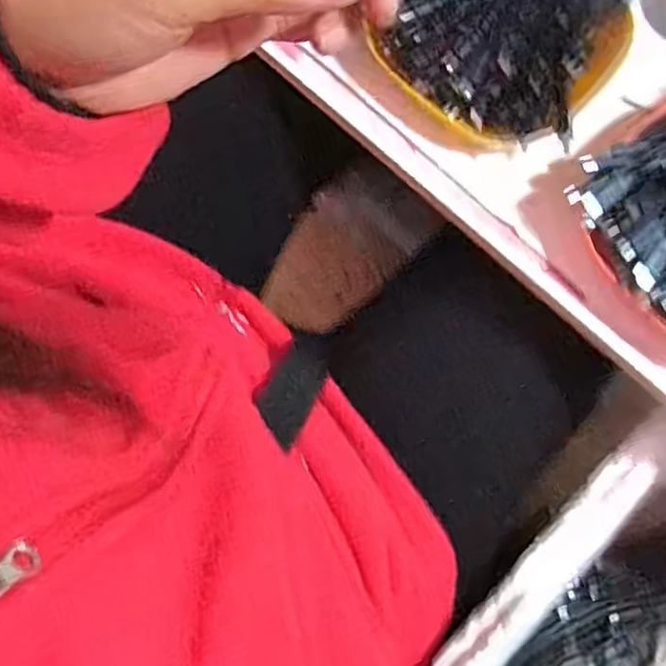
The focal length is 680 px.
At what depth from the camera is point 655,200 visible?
0.329 meters

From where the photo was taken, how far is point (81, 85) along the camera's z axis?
0.220m

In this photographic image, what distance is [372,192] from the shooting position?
1.627 feet

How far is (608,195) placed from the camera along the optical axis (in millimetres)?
333

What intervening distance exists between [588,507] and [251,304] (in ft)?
0.821

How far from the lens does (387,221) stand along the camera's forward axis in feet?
1.653

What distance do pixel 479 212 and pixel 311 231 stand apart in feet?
0.548

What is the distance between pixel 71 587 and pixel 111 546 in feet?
0.070

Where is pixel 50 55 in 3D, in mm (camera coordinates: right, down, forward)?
(-85, -84, 201)

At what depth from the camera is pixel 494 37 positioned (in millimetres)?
339

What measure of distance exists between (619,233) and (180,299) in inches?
9.81

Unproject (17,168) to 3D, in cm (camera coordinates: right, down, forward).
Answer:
(-10.3, -5.5, 22.4)

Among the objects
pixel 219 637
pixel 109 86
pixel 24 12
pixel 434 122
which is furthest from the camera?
pixel 434 122

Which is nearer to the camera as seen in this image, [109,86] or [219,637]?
[109,86]

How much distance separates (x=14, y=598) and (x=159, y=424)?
4.09 inches

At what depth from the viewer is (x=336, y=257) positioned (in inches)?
20.37

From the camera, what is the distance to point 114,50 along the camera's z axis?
198 millimetres

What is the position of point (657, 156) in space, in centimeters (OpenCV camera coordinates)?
(17.2, -9.4, 34.1)

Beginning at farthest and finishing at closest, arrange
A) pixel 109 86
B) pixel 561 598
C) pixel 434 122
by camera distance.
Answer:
pixel 561 598 → pixel 434 122 → pixel 109 86

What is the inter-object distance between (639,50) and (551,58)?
0.245 feet

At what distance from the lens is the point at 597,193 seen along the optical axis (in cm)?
33.4

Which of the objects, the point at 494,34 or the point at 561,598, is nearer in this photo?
the point at 494,34

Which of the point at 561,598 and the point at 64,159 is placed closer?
the point at 64,159
